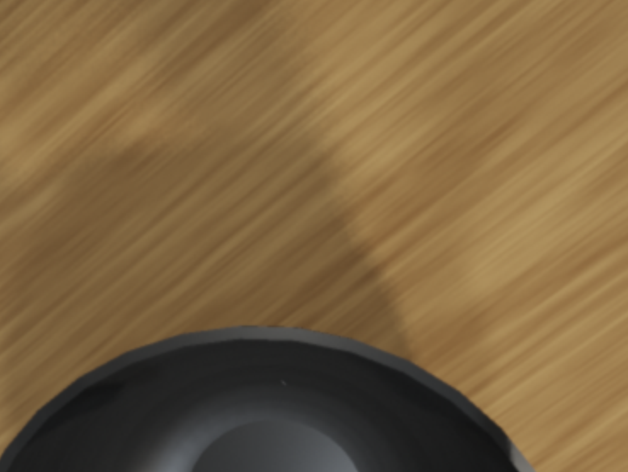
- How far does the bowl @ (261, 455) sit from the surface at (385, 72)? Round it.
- I'd say 13 cm.
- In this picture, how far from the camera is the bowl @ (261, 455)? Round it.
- 16 cm or so.
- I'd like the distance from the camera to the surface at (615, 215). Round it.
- The surface at (615, 215) sits about 16 cm away.
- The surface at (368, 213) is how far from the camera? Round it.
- Its depth is about 16 cm.
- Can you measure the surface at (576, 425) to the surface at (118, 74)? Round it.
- 19 cm or so.
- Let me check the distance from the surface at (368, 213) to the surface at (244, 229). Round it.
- Roughly 4 cm in a straight line.
